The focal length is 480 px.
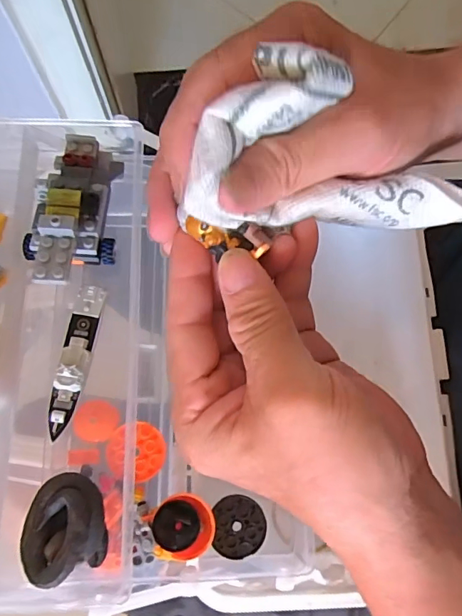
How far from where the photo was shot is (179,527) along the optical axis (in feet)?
0.780

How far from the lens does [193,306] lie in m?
0.211

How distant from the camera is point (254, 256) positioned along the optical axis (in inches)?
7.97

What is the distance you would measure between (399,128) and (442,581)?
0.181 metres

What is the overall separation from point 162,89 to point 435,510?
95.5cm

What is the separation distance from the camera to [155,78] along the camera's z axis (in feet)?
3.110

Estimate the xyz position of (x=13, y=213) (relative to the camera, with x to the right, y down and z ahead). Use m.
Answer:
(-0.169, -0.073, 0.368)

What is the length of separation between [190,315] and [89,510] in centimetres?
9.4

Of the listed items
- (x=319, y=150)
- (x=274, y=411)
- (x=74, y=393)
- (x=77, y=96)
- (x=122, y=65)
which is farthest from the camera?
(x=122, y=65)

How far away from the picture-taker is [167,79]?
0.954 metres

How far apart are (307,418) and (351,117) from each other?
11.9 centimetres

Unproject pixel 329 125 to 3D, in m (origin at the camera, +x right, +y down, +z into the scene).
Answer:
(0.040, -0.073, 0.191)

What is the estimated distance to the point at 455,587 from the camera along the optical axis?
18.5cm

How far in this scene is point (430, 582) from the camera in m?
0.182

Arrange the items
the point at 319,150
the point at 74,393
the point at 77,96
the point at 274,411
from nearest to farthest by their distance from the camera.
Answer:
1. the point at 274,411
2. the point at 319,150
3. the point at 74,393
4. the point at 77,96

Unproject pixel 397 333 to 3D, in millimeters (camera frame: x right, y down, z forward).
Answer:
(124, 19, 353)

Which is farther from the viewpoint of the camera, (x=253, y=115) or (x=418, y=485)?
(x=418, y=485)

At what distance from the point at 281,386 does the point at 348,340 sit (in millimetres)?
231

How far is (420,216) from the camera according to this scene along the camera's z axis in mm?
217

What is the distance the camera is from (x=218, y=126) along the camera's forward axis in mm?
174

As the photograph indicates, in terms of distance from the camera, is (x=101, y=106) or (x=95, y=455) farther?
(x=101, y=106)

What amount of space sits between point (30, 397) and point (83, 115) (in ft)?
1.395
